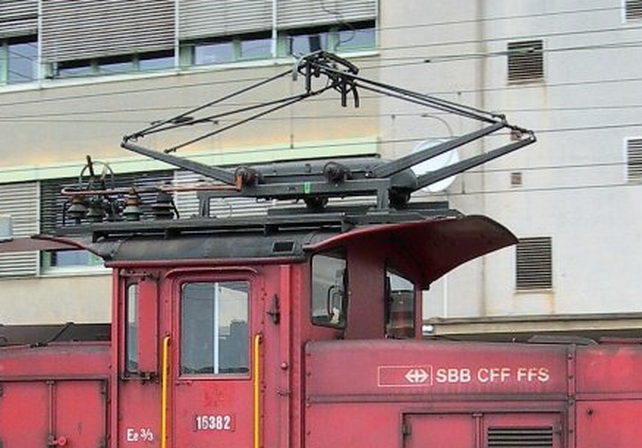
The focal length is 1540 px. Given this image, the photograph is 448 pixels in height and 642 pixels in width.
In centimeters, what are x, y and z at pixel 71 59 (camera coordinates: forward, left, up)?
(2799, 450, 296)

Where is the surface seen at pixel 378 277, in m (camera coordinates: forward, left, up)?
(12.66, -0.48, -0.44)

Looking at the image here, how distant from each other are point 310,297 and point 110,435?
196cm

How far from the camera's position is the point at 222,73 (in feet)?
87.6

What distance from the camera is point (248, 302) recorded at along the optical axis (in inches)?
461

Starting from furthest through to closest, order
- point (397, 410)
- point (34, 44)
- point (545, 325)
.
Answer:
point (34, 44) > point (545, 325) > point (397, 410)

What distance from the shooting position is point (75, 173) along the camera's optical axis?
89.3ft

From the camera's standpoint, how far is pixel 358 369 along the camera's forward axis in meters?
11.5

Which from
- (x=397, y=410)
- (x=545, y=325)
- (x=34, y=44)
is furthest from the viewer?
(x=34, y=44)

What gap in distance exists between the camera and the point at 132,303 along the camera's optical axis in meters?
12.0

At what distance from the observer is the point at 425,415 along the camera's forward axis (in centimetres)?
1130

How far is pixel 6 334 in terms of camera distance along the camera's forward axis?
13.3 metres

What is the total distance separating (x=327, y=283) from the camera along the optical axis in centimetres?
1189

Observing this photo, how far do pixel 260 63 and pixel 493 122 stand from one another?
14.8 meters

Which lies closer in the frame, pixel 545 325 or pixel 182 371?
pixel 182 371

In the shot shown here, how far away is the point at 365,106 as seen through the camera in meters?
25.5

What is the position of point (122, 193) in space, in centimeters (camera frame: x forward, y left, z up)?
(1267, 163, 24)

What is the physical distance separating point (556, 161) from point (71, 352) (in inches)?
536

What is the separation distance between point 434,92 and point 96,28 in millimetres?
6517

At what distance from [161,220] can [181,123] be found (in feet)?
3.51

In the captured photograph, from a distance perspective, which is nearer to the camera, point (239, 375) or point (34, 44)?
point (239, 375)

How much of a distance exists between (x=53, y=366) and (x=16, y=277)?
15862 mm

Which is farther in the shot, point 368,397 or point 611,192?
point 611,192
